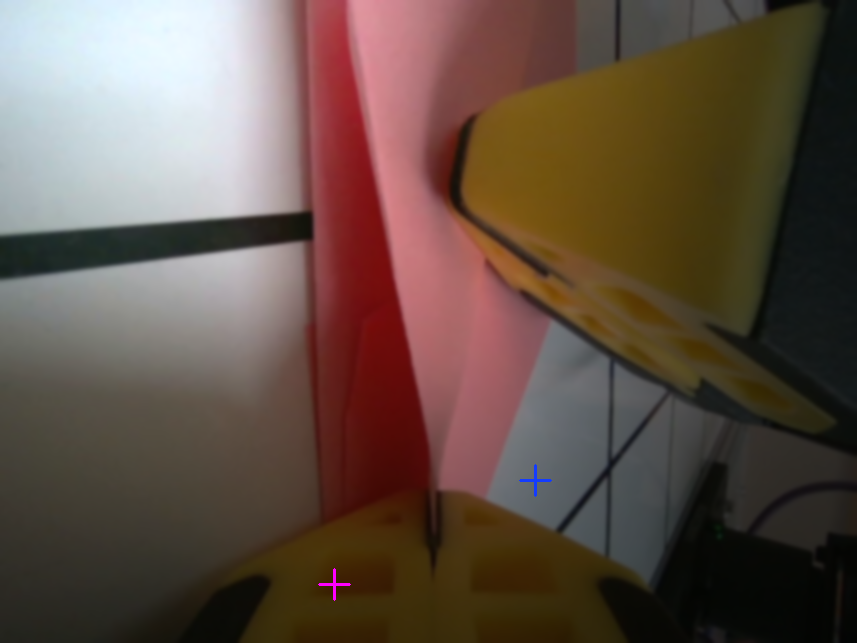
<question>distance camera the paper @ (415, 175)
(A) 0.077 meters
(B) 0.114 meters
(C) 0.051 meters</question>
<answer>(A) 0.077 meters</answer>
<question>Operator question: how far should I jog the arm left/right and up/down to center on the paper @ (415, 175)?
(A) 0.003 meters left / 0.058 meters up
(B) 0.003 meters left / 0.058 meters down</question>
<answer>(A) 0.003 meters left / 0.058 meters up</answer>
